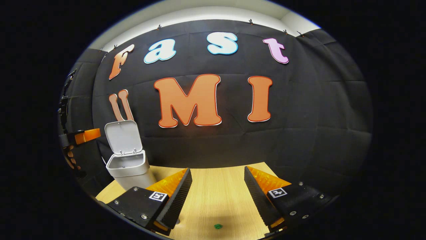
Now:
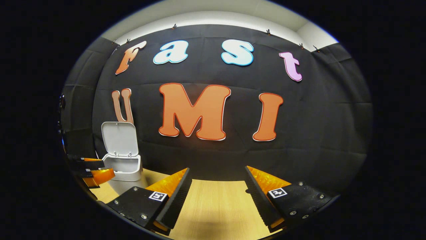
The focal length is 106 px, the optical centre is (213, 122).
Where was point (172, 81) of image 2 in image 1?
[164, 76]
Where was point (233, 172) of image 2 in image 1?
[235, 155]
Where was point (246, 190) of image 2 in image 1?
hidden
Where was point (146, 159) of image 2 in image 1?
[150, 153]
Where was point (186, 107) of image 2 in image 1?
[181, 98]
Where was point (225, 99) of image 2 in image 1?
[216, 86]
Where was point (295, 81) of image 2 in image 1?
[281, 63]
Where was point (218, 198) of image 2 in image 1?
[225, 182]
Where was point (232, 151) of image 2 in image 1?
[230, 135]
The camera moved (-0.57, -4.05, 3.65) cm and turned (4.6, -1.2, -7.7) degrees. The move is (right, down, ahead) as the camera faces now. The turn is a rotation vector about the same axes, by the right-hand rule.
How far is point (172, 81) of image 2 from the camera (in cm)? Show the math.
Match in image 1: (164, 76)
Lens distortion: too large to triangulate
Depth: about 50.2 cm
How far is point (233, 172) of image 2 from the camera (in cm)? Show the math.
Match in image 1: (235, 155)
Lens distortion: too large to triangulate
Depth: about 60.8 cm
